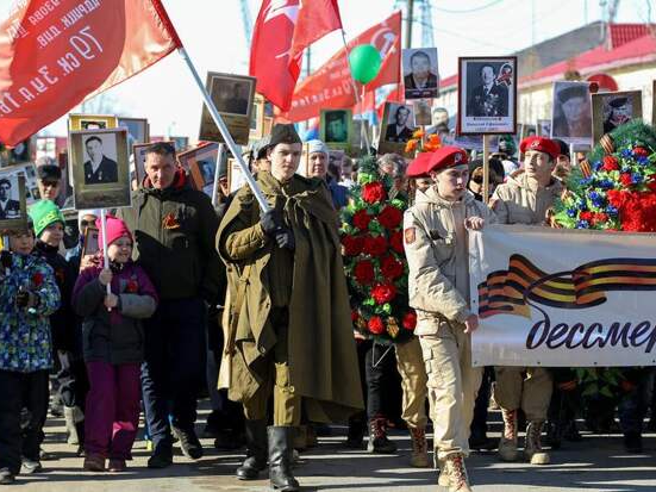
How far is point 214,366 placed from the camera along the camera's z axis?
1184cm

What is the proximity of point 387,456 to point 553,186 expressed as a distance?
7.71 feet

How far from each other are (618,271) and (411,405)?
1.74 meters

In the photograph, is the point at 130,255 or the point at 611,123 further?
the point at 611,123

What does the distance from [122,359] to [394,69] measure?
10.4 meters

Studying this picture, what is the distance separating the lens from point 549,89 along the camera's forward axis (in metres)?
57.1

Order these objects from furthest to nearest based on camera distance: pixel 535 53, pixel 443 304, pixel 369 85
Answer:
pixel 535 53, pixel 369 85, pixel 443 304

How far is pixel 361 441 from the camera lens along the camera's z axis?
1062 centimetres

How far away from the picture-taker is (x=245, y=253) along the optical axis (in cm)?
878

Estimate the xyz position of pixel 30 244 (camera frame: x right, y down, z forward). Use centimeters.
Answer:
(-203, -1, 932)

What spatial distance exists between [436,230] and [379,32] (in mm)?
11200

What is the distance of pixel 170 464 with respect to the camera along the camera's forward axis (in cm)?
972

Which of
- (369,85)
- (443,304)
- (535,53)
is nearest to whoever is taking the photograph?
(443,304)

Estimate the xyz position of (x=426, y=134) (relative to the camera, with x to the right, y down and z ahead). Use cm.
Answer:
(102, -116, 1417)

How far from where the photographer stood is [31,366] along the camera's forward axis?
915cm

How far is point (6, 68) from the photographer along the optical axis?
8.75 meters

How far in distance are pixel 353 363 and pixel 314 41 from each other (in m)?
5.46

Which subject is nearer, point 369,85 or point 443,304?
point 443,304

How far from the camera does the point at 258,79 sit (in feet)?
42.0

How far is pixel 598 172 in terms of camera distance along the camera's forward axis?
9.68 meters

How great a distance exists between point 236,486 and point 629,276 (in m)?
2.95

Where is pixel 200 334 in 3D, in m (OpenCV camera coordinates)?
(-0.92, 0.64, 9.85)

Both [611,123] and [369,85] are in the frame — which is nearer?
[611,123]
